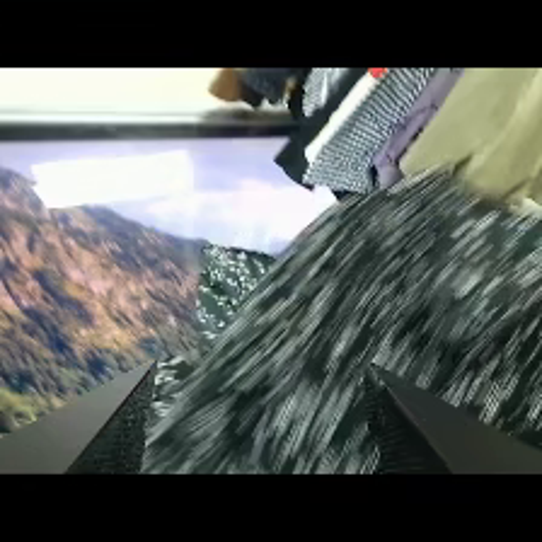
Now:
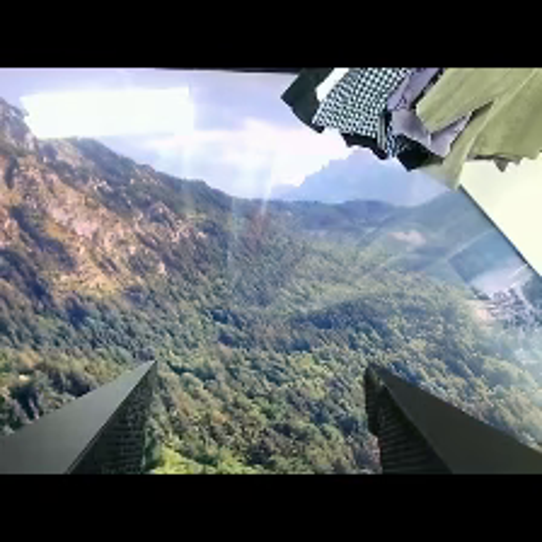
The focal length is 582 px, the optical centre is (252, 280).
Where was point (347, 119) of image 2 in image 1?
[335, 177]
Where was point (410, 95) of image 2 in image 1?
[393, 153]
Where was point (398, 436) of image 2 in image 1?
on the gripper
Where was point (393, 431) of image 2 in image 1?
on the gripper
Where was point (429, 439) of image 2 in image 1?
on the gripper
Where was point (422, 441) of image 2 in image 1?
on the gripper
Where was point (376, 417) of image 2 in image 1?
on the gripper
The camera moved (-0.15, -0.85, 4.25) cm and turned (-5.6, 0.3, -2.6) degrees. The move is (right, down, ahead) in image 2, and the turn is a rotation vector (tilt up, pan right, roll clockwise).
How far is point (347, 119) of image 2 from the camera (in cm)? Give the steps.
Match in image 1: (335, 177)
Lens distortion: small
With the camera's turn undone = (335, 177) rotated by (5.6, -0.3, 2.6) degrees = (340, 121)
Parallax in x = 340 - 347 = -7 px, too small to triangulate
Depth by eye ≈ 76.5 cm
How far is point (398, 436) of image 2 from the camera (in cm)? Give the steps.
Match in image 1: it moves with the camera, so can't triangulate
Depth by eye ≈ 10.5 cm
